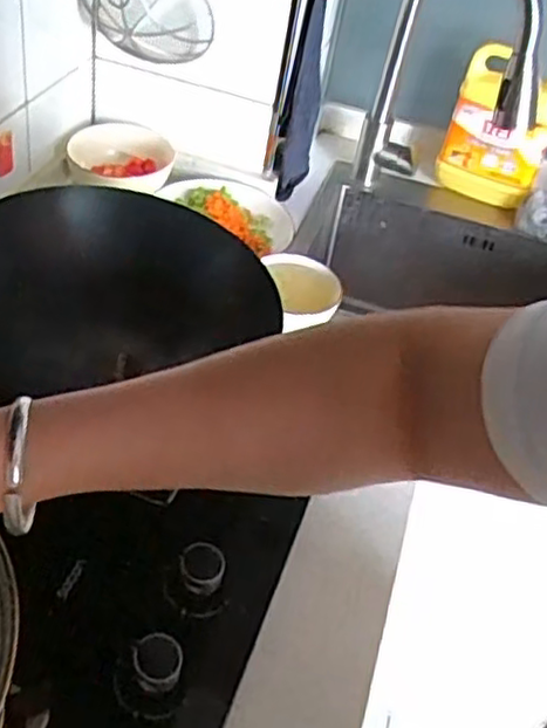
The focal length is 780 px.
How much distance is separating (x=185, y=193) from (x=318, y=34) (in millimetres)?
300

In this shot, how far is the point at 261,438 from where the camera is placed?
1.267ft

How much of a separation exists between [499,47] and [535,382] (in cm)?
106.5

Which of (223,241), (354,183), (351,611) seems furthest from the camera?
(354,183)

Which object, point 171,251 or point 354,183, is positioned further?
point 354,183

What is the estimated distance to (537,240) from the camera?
1.292 m

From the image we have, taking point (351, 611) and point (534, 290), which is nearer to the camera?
point (351, 611)

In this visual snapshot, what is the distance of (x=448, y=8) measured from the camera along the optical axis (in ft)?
3.765

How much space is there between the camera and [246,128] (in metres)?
1.168

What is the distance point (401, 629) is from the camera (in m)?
1.461

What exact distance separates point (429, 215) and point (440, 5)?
33.1 cm

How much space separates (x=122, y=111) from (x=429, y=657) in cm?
100.9

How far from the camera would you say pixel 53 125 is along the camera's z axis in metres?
1.155

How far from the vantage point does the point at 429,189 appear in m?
1.325

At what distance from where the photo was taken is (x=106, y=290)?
0.766 meters

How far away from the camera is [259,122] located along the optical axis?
1.152m

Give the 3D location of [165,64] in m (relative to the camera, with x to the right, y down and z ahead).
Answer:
(-0.156, -0.434, 1.082)

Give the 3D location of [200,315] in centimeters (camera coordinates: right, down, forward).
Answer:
(-7.5, -5.1, 79.2)

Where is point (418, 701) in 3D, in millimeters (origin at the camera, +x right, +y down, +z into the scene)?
(234, 552, 1371)

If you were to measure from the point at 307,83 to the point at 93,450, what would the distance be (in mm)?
912

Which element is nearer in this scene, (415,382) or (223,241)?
(415,382)

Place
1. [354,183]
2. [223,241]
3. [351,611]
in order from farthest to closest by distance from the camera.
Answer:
[354,183] → [223,241] → [351,611]

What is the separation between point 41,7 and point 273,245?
46.4 cm
